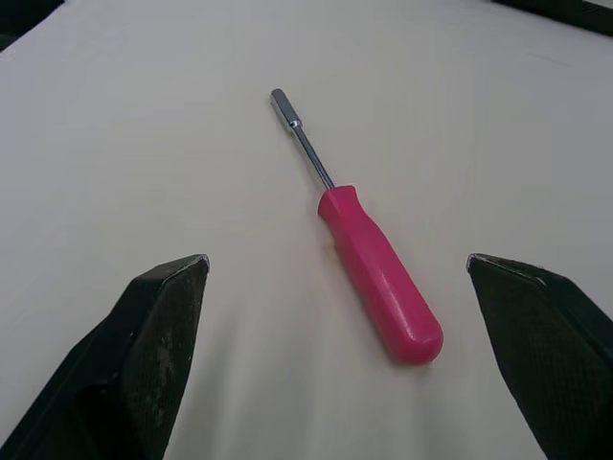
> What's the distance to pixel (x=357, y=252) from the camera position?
Roughly 16.2 centimetres.
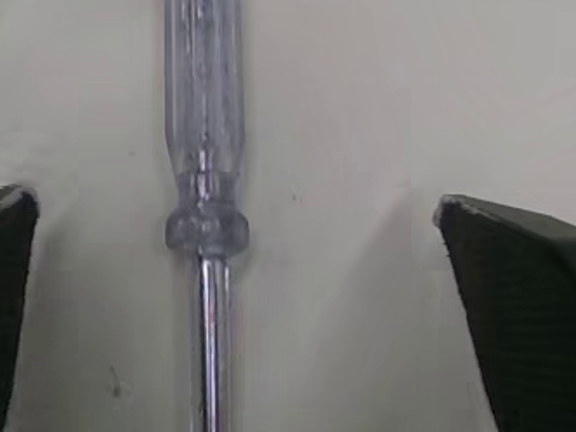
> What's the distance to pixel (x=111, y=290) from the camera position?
Roughly 10.2 centimetres.
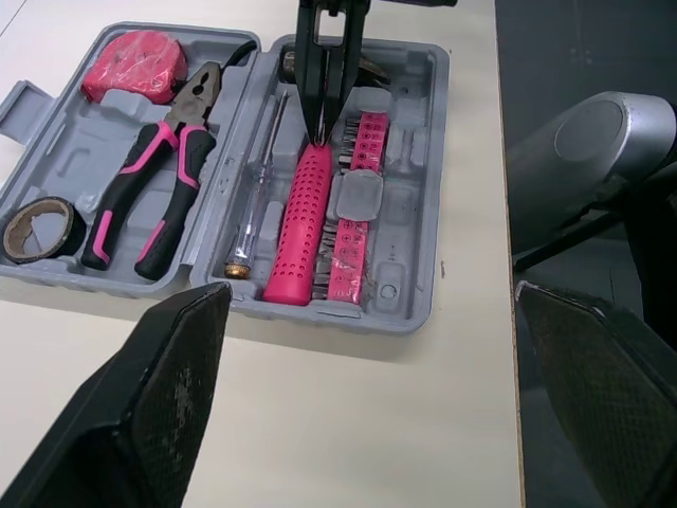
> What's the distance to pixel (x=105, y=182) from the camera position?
Roughly 24.7 centimetres.
